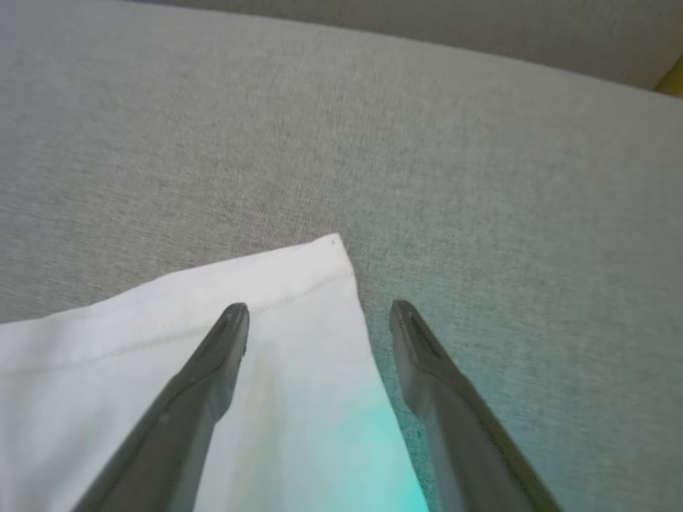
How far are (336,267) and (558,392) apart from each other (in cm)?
8.6

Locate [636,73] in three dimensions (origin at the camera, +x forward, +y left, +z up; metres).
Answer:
(0.321, -0.253, 0.157)

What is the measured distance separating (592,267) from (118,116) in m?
0.195

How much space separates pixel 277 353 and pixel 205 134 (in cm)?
9.3

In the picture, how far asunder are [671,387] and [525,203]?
0.265 feet

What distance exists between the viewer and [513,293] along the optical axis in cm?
12.7

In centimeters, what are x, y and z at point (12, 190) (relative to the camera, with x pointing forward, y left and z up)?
(12.9, 13.2, 2.7)

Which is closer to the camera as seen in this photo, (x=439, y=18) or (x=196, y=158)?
(x=196, y=158)

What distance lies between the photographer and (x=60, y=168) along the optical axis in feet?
0.437

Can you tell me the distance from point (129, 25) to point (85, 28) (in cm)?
2.2

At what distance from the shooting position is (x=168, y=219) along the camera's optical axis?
0.128m

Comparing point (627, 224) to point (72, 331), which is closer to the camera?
point (72, 331)

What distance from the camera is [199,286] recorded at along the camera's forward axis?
12.1 centimetres

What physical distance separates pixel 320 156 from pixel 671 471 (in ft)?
0.539

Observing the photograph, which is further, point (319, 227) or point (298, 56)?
point (298, 56)

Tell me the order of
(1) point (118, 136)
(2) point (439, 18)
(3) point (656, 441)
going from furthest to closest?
(2) point (439, 18) > (1) point (118, 136) > (3) point (656, 441)

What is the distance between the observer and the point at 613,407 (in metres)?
0.118

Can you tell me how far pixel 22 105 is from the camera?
144mm

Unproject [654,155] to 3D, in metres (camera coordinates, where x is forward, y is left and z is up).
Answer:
(0.154, -0.129, 0.041)

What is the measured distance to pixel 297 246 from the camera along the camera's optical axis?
0.420 ft

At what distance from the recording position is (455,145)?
14.8 cm

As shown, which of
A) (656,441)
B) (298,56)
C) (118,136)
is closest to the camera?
(656,441)

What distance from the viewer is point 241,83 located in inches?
6.05
